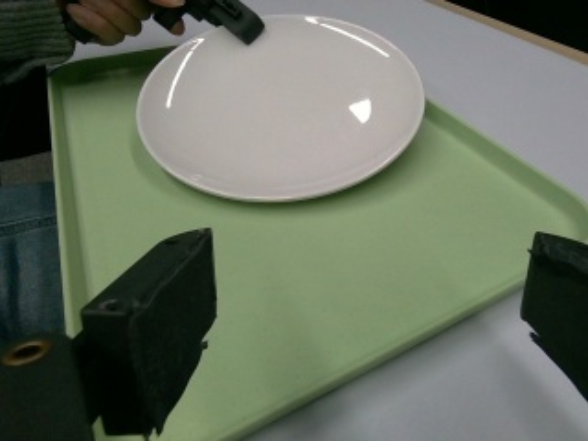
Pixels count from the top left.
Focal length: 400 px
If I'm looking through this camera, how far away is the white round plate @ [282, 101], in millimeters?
318 millimeters
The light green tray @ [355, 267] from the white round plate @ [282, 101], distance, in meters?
0.167 meters
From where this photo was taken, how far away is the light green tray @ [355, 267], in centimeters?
20.7 centimeters
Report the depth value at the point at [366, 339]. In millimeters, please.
176 millimeters
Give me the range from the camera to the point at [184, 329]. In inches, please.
3.2 inches
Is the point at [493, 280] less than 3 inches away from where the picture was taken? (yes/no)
No
